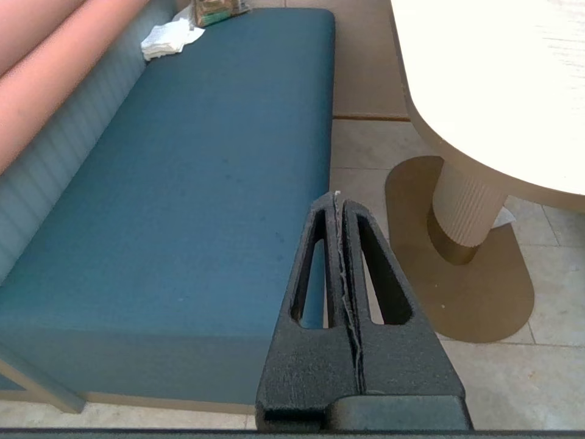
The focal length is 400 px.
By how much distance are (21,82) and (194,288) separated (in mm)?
391

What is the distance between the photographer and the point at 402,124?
5.490 ft

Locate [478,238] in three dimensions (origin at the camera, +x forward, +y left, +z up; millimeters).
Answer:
(1078, -507, -51)

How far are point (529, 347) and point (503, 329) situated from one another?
0.256ft

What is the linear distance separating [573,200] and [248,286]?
40.9 cm

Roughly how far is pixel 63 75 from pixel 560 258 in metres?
1.389

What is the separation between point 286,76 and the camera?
1000 millimetres

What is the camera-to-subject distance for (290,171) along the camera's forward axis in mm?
758

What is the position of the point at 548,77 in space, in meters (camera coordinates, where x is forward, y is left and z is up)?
(0.453, -0.294, 0.163)

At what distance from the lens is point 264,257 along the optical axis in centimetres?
62.0

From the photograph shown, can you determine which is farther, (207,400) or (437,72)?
(207,400)

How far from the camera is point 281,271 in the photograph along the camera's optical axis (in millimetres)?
604

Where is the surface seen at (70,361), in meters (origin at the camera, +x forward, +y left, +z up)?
(0.655, 0.364, -0.233)

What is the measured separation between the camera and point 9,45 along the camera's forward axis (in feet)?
1.834

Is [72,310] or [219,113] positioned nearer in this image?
[72,310]

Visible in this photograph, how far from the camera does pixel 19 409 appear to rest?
896mm

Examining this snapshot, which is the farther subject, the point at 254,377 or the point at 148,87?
the point at 148,87

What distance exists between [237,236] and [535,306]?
3.106 feet

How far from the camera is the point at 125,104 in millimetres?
934

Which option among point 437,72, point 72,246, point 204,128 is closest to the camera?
point 437,72

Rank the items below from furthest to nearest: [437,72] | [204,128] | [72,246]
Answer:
1. [204,128]
2. [72,246]
3. [437,72]

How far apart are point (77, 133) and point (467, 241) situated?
985 millimetres

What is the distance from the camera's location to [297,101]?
0.923 m
